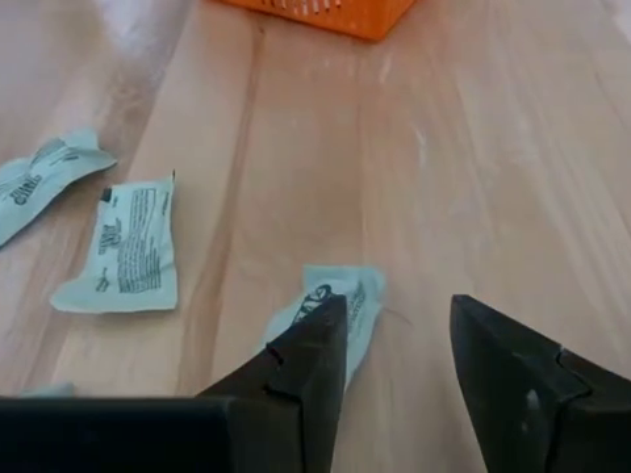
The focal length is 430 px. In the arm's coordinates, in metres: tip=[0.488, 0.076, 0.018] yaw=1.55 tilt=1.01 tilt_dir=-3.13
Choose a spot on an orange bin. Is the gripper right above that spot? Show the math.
Orange bin: at (363, 19)
Going straight down, the gripper lands at: (395, 346)
Gap right in the image: about -0.008 m
Gap up in the image: about 0.160 m
Image right, in the arm's axes = (cos(yaw), sin(yaw)) = (cos(1.55), sin(1.55)) = (0.021, 1.000)
Image up, in the arm's axes = (-sin(yaw), cos(yaw)) = (-1.000, 0.021)
Move = gap right * image right + gap up * image up = -0.008 * (0.021, 1.000) + 0.160 * (-1.000, 0.021) = (-0.160, -0.005) m
New position = tip + move = (0.488, 0.076) + (-0.160, -0.005) = (0.328, 0.071) m
Length of the move = sqrt((-0.160)^2 + (-0.005)^2) = 0.160 m
Lined up (within 0.02 m)? 0.160 >= 0.02, so no
